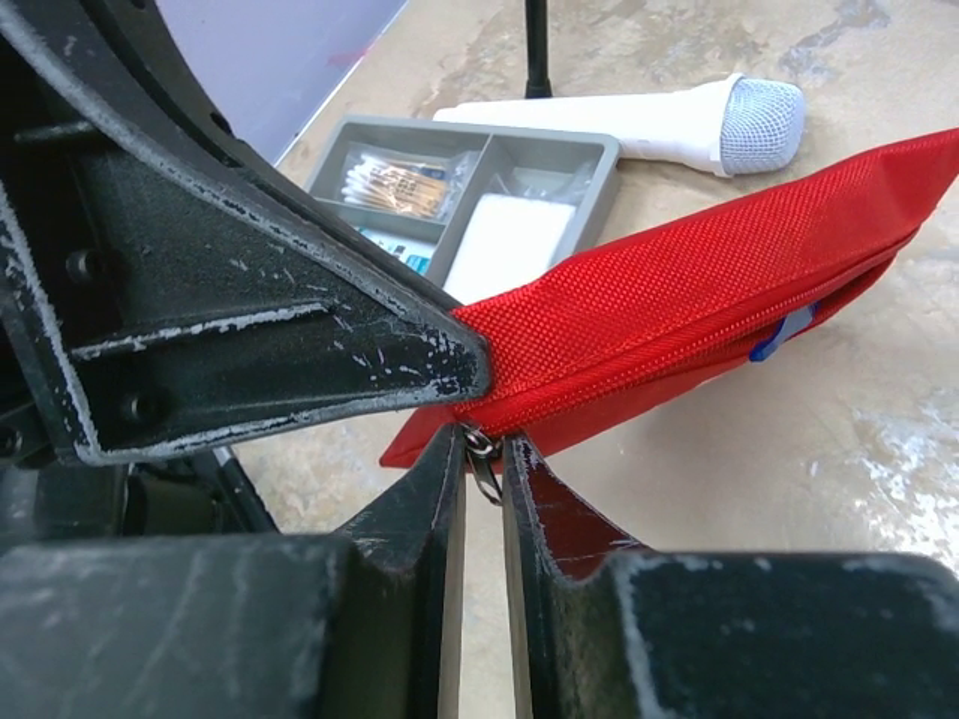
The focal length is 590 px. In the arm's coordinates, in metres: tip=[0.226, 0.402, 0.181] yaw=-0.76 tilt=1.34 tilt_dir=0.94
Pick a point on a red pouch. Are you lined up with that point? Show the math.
Red pouch: pixel (664, 307)
Spot straight below the gripper: (485, 439)
Gap right in the image ~ 0.049 m
Gap up in the image ~ 0.019 m
Image right, in the arm's axes = (cos(yaw), sin(yaw)) = (cos(-0.76), sin(-0.76)) = (0.725, -0.689)
Image up, in the arm's axes = (-sin(yaw), cos(yaw)) = (0.689, 0.725)
Move = gap right * image right + gap up * image up = 0.049 * (0.725, -0.689) + 0.019 * (0.689, 0.725) = (0.049, -0.020) m
New position = tip + move = (0.226, 0.402) + (0.049, -0.020) = (0.275, 0.382) m
Distance to move = sqrt(0.049**2 + (-0.020)**2) = 0.053 m
Lined up (within 0.02 m)? 0.053 >= 0.02, so no
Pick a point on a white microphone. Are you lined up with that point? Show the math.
White microphone: pixel (734, 126)
Spot straight below the gripper: (485, 439)
Gap right in the image ~ 0.075 m
Gap up in the image ~ 0.177 m
Image right, in the arm's axes = (cos(yaw), sin(yaw)) = (cos(-0.76), sin(-0.76)) = (0.725, -0.689)
Image up, in the arm's axes = (-sin(yaw), cos(yaw)) = (0.689, 0.725)
Move = gap right * image right + gap up * image up = 0.075 * (0.725, -0.689) + 0.177 * (0.689, 0.725) = (0.176, 0.077) m
New position = tip + move = (0.226, 0.402) + (0.176, 0.077) = (0.402, 0.479) m
Distance to move = sqrt(0.176**2 + 0.077**2) = 0.192 m
Lined up (within 0.02 m)? 0.192 >= 0.02, so no
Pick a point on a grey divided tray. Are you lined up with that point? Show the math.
Grey divided tray: pixel (541, 158)
Spot straight below the gripper: (485, 439)
Gap right in the image ~ -0.033 m, after correcting for the viewing angle (in raw pixels, the point is right of the landing spot)
Gap up in the image ~ 0.222 m
Image right, in the arm's axes = (cos(yaw), sin(yaw)) = (cos(-0.76), sin(-0.76)) = (0.725, -0.689)
Image up, in the arm's axes = (-sin(yaw), cos(yaw)) = (0.689, 0.725)
Move = gap right * image right + gap up * image up = -0.033 * (0.725, -0.689) + 0.222 * (0.689, 0.725) = (0.129, 0.184) m
New position = tip + move = (0.226, 0.402) + (0.129, 0.184) = (0.355, 0.586) m
Distance to move = sqrt(0.129**2 + 0.184**2) = 0.225 m
Lined up (within 0.02 m)? 0.225 >= 0.02, so no
